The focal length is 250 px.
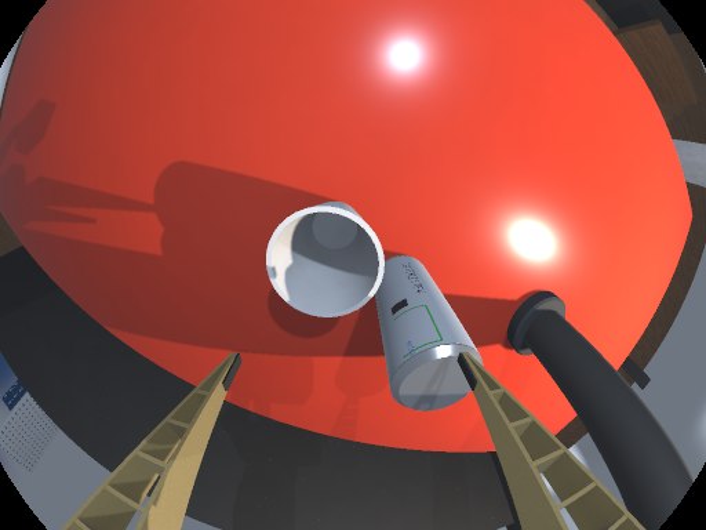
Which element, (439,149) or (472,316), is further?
(472,316)

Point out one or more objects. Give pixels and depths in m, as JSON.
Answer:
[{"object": "cup", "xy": [326, 260], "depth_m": 0.204}, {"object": "can", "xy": [421, 338], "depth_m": 0.120}]

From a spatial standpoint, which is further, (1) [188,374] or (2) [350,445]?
(2) [350,445]

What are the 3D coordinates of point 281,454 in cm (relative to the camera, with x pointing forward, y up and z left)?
(42.9, -41.8, 15.7)

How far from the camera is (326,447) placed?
492 mm

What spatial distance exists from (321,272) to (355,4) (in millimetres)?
247

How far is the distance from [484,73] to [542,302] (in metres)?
0.253

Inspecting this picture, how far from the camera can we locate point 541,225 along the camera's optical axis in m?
0.219

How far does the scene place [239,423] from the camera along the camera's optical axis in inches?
17.80

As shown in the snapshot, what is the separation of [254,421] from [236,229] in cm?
48.6

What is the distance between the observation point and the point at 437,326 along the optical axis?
0.125 metres

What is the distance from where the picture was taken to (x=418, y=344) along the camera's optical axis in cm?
11.8

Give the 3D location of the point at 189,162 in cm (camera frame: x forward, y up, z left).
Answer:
(19.4, 10.0, 15.9)

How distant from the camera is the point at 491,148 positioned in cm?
19.2

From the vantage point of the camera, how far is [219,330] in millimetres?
266

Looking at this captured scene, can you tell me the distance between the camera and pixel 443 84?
17.2 cm

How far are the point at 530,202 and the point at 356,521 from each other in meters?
0.641

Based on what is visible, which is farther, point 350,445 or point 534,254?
point 350,445
